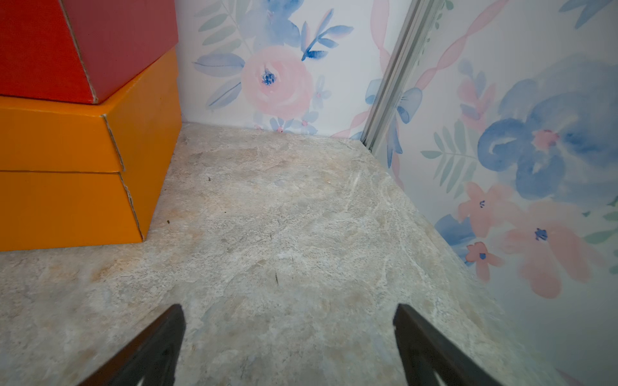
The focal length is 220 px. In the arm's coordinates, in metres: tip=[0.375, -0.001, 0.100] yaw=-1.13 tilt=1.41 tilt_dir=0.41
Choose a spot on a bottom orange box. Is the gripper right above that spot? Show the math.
Bottom orange box: pixel (84, 158)
Where the gripper would land: (273, 385)
Error right in the picture ≈ -0.145 m
Error up in the picture ≈ 0.083 m
Picture right, in the arm's axes = (cos(yaw), sin(yaw)) = (cos(-1.13), sin(-1.13)) = (0.427, -0.904)
Picture up, in the arm's axes = (-sin(yaw), cos(yaw)) = (0.904, 0.427)
Move = error right × picture right + error up × picture up = -0.145 × (0.427, -0.904) + 0.083 × (0.904, 0.427) = (0.013, 0.167) m
New position = tip + move = (0.375, -0.001) + (0.013, 0.167) = (0.388, 0.166) m
Distance to move = √(0.013² + 0.167²) = 0.168 m
Lined up (within 0.02 m)? 0.168 ≥ 0.02, so no
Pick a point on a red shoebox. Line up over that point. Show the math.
Red shoebox: pixel (76, 47)
Where the gripper would land: (273, 385)
Error right in the picture ≈ -0.135 m
Error up in the picture ≈ 0.092 m
Picture right, in the arm's axes = (cos(yaw), sin(yaw)) = (cos(-1.13), sin(-1.13)) = (0.427, -0.904)
Picture up, in the arm's axes = (-sin(yaw), cos(yaw)) = (0.904, 0.427)
Move = error right × picture right + error up × picture up = -0.135 × (0.427, -0.904) + 0.092 × (0.904, 0.427) = (0.026, 0.161) m
New position = tip + move = (0.375, -0.001) + (0.026, 0.161) = (0.401, 0.160) m
Distance to move = √(0.026² + 0.161²) = 0.163 m
Lined up before moving (within 0.02 m)? 0.163 ≥ 0.02, so no
